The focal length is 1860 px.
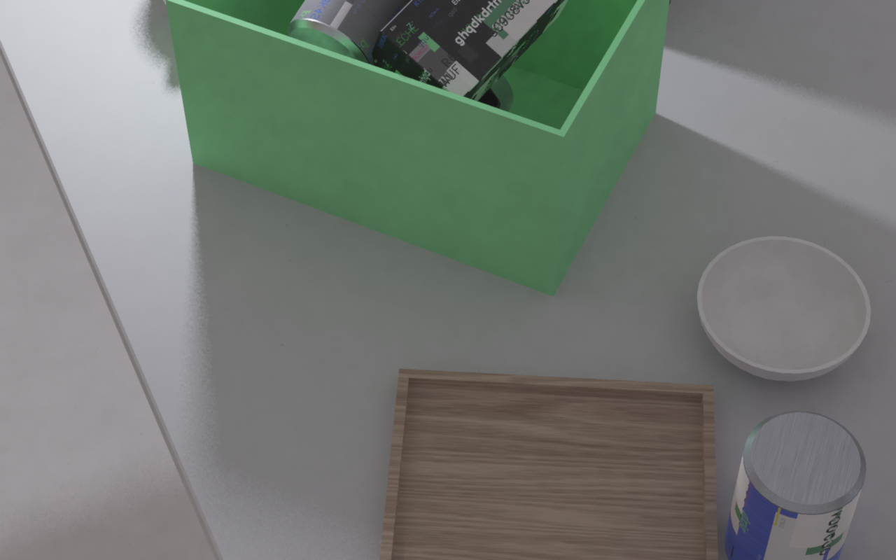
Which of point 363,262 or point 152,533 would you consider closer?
point 363,262

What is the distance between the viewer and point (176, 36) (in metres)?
1.31

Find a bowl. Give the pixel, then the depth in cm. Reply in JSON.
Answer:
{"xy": [782, 308], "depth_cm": 132.8}

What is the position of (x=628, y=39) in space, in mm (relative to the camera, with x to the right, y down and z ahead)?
(124, -165, 1279)

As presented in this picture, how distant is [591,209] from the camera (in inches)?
53.43

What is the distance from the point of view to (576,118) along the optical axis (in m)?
1.22

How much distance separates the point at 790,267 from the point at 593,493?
0.23 m

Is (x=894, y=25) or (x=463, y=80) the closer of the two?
(x=463, y=80)

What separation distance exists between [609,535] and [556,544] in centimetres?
3.6

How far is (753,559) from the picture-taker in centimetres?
116.8

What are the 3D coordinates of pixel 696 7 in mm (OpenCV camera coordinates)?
(204, -223, 1524)

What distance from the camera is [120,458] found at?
2.21m

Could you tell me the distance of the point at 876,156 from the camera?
1.42 metres

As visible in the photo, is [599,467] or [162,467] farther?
[162,467]

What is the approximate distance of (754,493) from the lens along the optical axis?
1.12 m

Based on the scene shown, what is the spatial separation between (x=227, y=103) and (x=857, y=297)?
469mm

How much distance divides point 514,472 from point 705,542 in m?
0.14

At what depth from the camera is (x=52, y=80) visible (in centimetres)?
147.5
